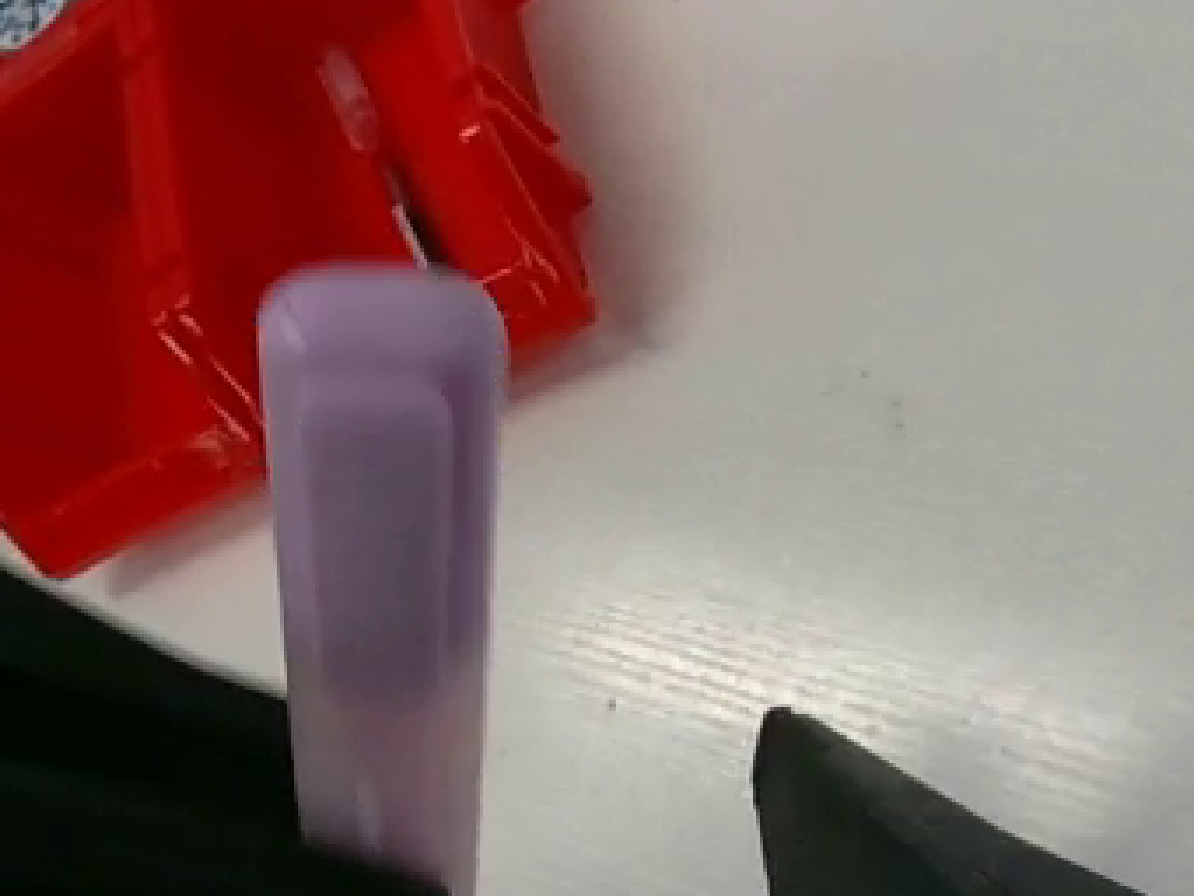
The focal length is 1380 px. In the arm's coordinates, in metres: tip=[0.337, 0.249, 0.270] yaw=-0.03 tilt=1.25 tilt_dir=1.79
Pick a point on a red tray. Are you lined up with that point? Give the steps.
Red tray: at (124, 421)
Going straight down, the gripper lands at: (432, 760)
Gap right in the picture ≈ -0.306 m
Gap up in the picture ≈ 0.194 m
Picture right, in the arm's axes = (cos(yaw), sin(yaw)) = (cos(-0.03), sin(-0.03)) = (1.000, -0.030)
Picture up, in the arm's axes = (-sin(yaw), cos(yaw)) = (0.030, 1.000)
Move = gap right × picture right + gap up × picture up = -0.306 × (1.000, -0.030) + 0.194 × (0.030, 1.000) = (-0.300, 0.203) m
Goal = tip + move = (0.337, 0.249) + (-0.300, 0.203) = (0.037, 0.452) m
Distance to move = √((-0.300)² + 0.203²) = 0.362 m
Lined up (within 0.02 m)? 0.362 ≥ 0.02, so no
